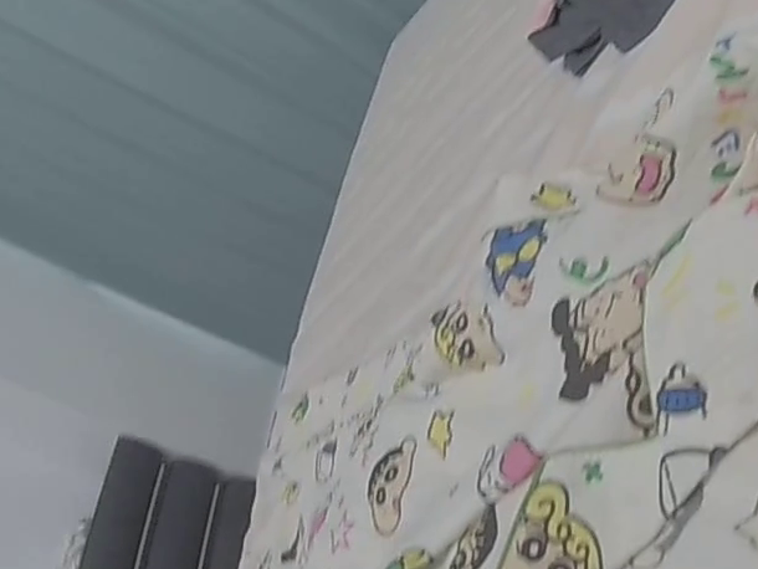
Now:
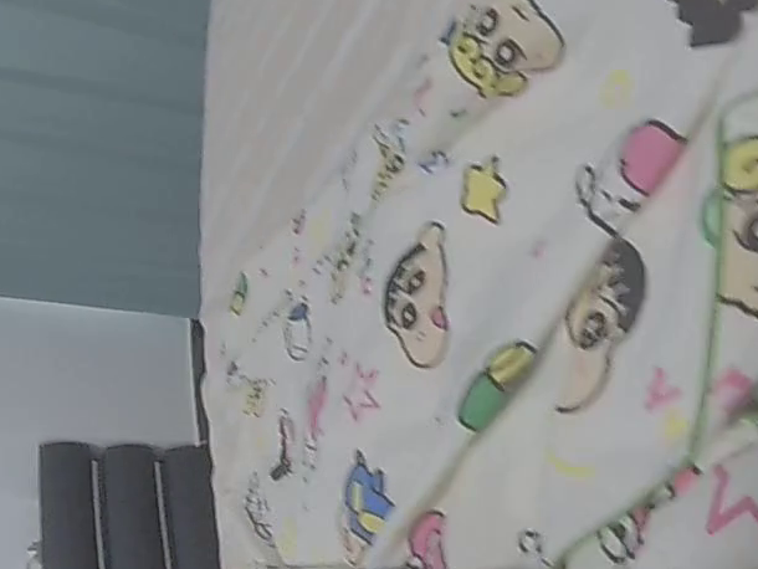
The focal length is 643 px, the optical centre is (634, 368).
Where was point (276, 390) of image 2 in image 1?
[302, 495]
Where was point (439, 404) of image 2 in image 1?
[379, 565]
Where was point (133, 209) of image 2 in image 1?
[262, 257]
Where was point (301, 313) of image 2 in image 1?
[331, 449]
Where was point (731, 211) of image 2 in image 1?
[520, 530]
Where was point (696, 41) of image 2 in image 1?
[562, 392]
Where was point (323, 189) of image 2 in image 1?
[373, 358]
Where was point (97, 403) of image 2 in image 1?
[183, 412]
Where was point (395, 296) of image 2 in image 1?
[378, 478]
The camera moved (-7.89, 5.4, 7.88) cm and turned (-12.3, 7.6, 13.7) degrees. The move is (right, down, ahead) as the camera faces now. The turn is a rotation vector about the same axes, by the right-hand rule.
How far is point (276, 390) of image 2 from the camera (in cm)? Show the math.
In image 1: (302, 495)
Lens distortion: too large to triangulate
Depth by eye ≈ 35.2 cm
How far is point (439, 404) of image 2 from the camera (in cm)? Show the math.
In image 1: (379, 565)
Lens distortion: too large to triangulate
Depth by eye ≈ 22.3 cm
